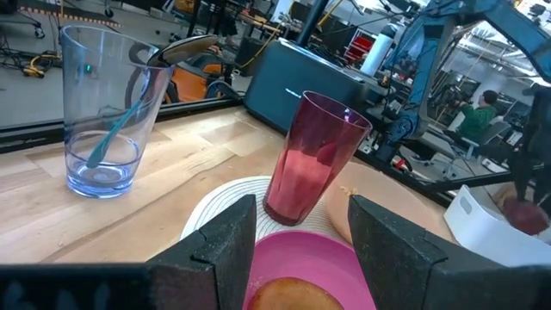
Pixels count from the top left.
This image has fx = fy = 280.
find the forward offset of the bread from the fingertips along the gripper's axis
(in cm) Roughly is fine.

10 centimeters.

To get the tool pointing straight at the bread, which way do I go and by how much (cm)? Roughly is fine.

0 centimeters to the left and 15 centimeters down.

